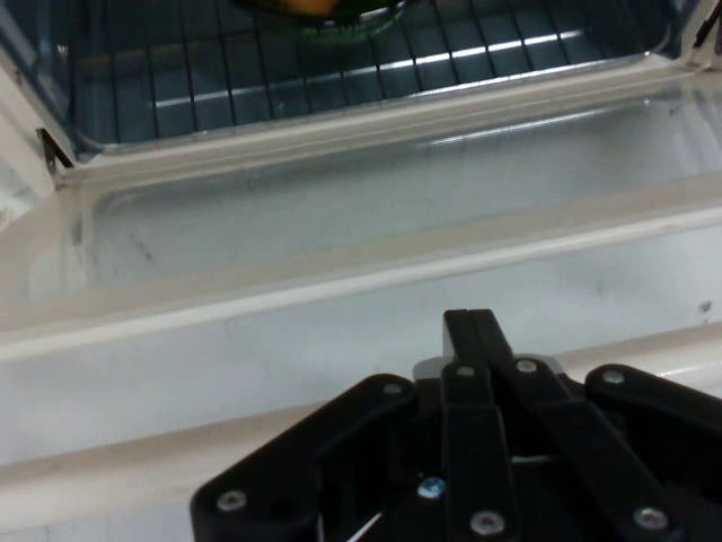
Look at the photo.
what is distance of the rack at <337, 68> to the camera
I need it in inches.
18.2 inches
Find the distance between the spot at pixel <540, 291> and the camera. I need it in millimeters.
415 millimeters
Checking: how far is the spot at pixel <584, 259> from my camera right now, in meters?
0.424 meters
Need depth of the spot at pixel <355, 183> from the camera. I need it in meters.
0.452 meters
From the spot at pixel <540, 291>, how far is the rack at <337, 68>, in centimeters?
20.0 centimeters
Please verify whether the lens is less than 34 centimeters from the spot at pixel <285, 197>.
no
